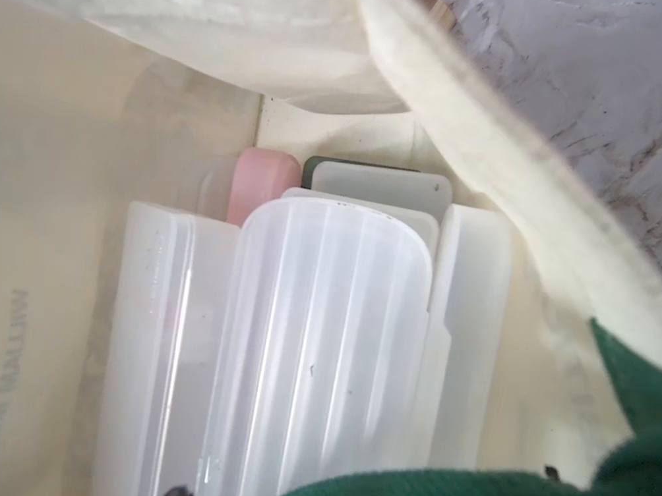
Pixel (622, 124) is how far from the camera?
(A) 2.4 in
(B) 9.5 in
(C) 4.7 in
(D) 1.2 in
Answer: B
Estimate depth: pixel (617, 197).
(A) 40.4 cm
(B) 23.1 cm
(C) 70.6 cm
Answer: B
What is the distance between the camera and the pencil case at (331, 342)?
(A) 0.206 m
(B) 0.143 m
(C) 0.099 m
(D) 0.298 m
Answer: B
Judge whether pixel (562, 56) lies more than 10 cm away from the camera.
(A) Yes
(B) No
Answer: A
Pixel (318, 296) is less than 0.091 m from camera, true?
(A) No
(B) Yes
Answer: A
